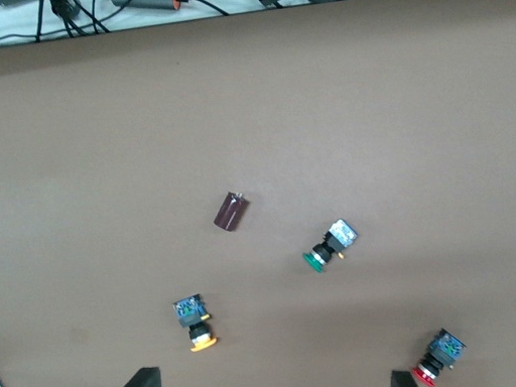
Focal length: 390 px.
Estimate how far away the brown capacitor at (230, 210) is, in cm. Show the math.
Physical span ≈ 5.6 cm
Edge pixels: (222, 228), (240, 193)
Span in the image = sqrt((240 - 222)^2 + (228 - 193)^2) = 39 px
Depth = focal length * physical span / span in the image = 390 * 5.6 / 39 = 56.0 cm
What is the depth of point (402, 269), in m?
0.56
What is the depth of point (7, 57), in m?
0.60
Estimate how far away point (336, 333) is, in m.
0.58
